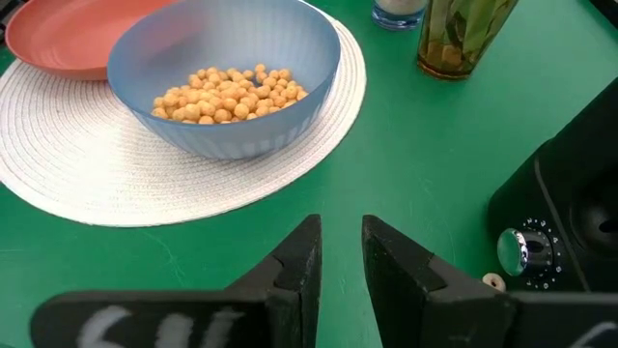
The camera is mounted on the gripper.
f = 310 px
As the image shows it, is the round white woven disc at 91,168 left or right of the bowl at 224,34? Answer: left
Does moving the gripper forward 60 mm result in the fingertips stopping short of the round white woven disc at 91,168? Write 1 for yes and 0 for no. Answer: 1
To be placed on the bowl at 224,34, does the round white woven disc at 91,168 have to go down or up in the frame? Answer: up
